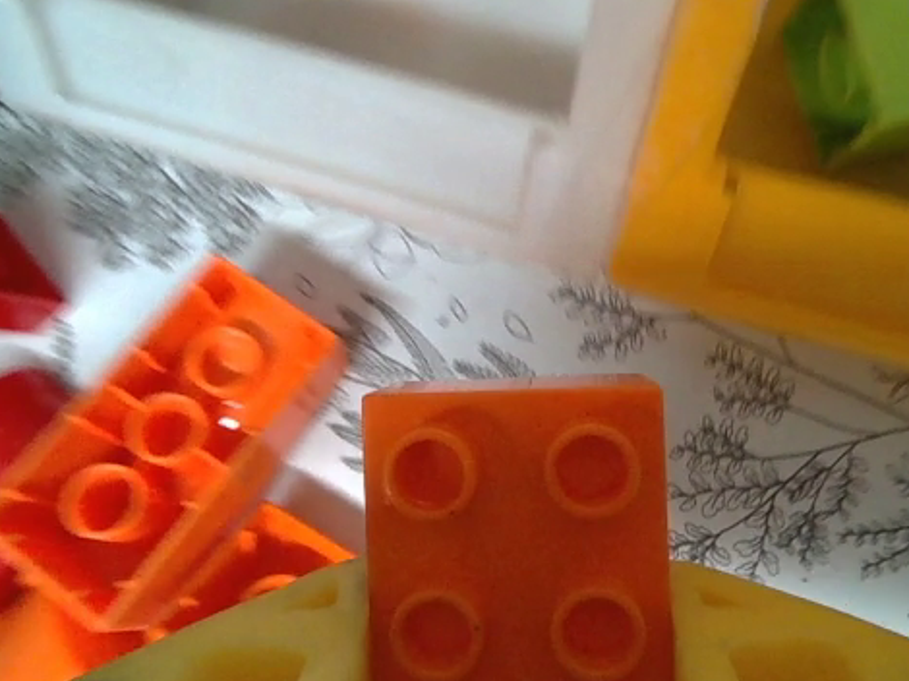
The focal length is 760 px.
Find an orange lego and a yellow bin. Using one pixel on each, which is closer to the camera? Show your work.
Orange lego: at (519, 616), depth ~ 7.4 cm
Yellow bin: at (733, 233), depth ~ 11.5 cm
Compare the depths: 7.4 < 11.5
Answer: orange lego
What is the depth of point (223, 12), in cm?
17.1
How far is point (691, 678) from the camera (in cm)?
6.4
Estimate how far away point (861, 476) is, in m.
0.15
